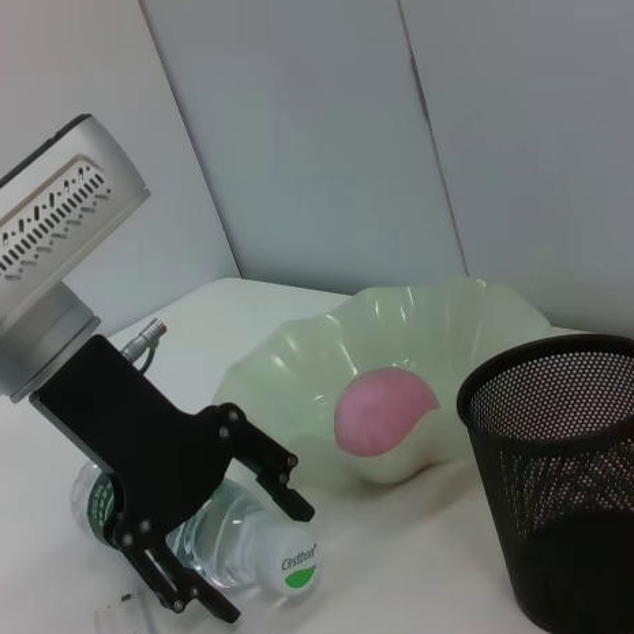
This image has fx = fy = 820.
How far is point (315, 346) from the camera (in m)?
0.61
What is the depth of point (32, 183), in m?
0.33
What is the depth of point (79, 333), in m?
0.38
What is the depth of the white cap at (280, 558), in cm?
42.3
